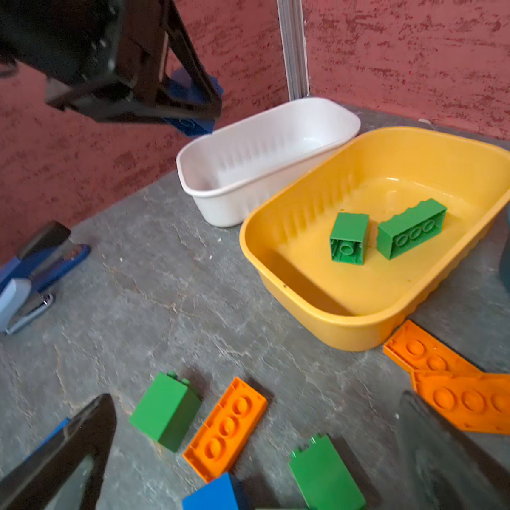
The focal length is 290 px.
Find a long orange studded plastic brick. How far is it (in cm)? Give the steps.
Position in the image: (218, 443)
Edges: (206, 419), (244, 444)
Apparent span = √((244 - 206)² + (444 - 419)²) = 45 px
True span ≈ 3.5 cm
Distance from the camera = focal length · true span / apparent span = 290 · 3.5 / 45 = 22.6 cm
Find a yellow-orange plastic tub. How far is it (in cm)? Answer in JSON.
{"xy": [396, 167], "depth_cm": 35.3}
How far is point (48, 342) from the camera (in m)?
0.330
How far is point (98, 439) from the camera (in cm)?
8.6
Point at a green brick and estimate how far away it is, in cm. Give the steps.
Position in the image: (167, 409)
Edges: (144, 394), (191, 422)
Apparent span = √((191 - 144)² + (422 - 394)²) = 55 px
True span ≈ 4.2 cm
Distance from the camera = focal length · true span / apparent span = 290 · 4.2 / 55 = 22.1 cm
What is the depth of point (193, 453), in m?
0.210
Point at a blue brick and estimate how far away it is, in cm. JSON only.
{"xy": [220, 494], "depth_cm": 17.2}
